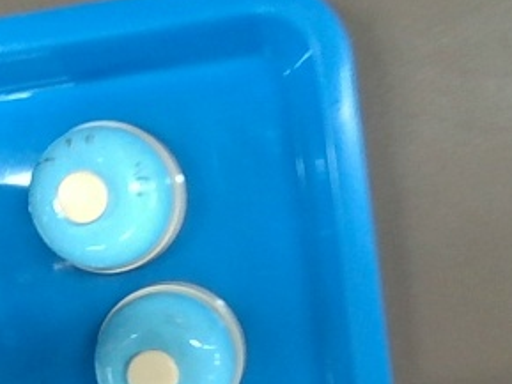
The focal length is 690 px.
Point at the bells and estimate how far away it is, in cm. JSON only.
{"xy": [105, 199], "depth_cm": 26.4}
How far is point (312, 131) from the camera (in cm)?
27.9
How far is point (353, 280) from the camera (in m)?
0.269
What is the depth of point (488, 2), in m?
0.286
